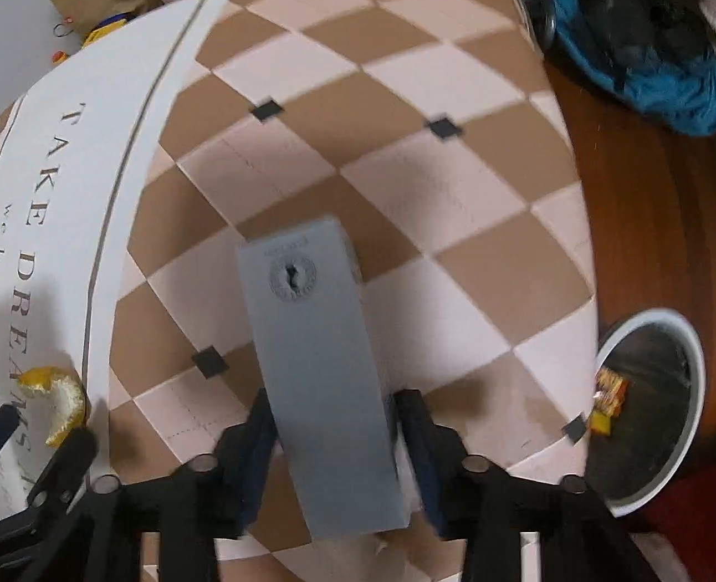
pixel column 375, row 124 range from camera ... 13.7 cm.
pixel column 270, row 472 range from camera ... 13.0 cm.
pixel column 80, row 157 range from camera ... 15.1 cm.
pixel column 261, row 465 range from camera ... 8.0 cm.
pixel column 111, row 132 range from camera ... 15.0 cm.
